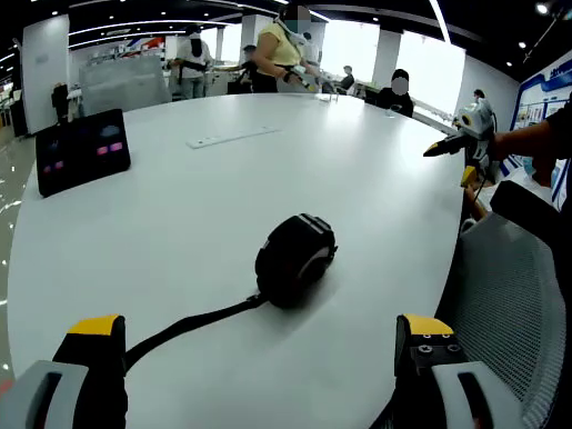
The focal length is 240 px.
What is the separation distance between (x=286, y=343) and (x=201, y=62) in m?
3.263

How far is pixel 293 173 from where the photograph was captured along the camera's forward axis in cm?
48.3

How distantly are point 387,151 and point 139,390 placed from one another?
0.846m

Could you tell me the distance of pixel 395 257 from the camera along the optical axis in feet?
1.072

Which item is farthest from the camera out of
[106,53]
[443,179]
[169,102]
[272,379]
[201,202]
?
[106,53]

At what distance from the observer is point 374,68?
4.587 metres

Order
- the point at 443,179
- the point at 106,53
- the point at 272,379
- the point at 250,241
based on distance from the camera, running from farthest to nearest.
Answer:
1. the point at 106,53
2. the point at 443,179
3. the point at 250,241
4. the point at 272,379

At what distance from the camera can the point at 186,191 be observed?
1.244 feet

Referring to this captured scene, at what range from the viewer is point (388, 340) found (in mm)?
219

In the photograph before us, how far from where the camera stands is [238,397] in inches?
6.12

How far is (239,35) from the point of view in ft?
16.640

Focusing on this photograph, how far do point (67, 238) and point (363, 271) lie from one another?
439 mm

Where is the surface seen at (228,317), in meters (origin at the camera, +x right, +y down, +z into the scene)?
(-0.058, 0.105, 0.219)

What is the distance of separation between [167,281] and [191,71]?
125.61 inches

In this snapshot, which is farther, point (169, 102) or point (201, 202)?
point (169, 102)

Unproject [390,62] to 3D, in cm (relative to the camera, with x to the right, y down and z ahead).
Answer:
(252.6, -350.9, 427.2)

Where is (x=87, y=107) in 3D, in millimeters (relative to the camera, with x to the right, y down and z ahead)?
(-882, -485, 686)

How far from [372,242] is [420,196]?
0.884 ft

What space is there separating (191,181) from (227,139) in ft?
0.771

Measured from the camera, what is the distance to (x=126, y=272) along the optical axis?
0.749 feet

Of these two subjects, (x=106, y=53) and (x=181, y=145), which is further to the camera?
(x=106, y=53)

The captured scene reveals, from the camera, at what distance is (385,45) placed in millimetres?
4123

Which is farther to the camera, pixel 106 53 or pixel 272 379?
pixel 106 53
